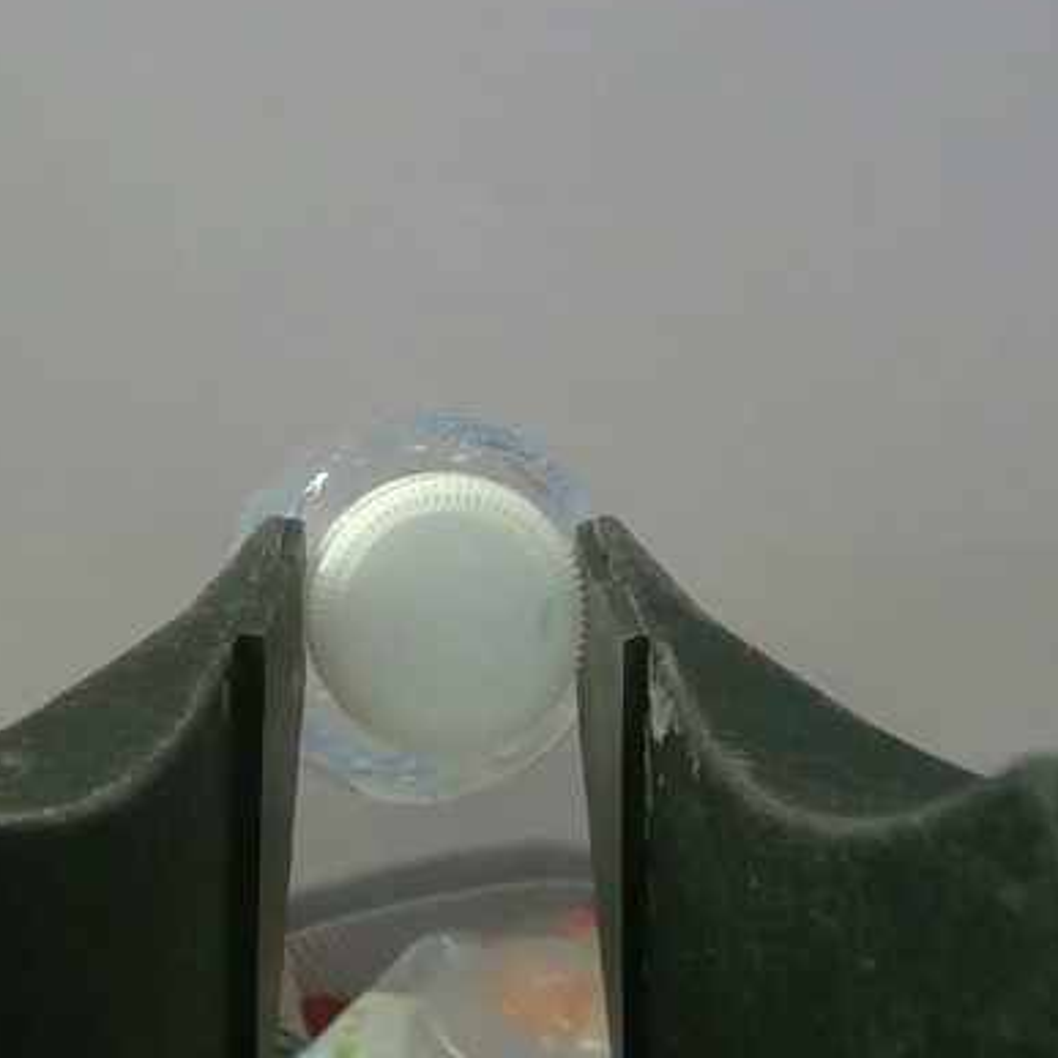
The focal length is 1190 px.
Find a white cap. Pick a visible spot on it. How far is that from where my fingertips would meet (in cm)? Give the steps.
Where the fingertips would meet: pixel (447, 543), depth ~ 15.0 cm
White cap: pixel (449, 580), depth ~ 13.7 cm
Ahead = object depth - fingertip depth = 13.7 - 15.0 = -1.3 cm
Right of the fingertips ~ 0.0 cm
Down from the fingertips ~ 0.3 cm
Total distance = sqrt(ahead**2 + right**2 + down**2) = sqrt((-1.3)**2 + 0.0**2 + 0.3**2) = 1.3 cm
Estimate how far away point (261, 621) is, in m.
0.107
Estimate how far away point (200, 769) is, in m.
0.079
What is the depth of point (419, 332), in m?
0.453
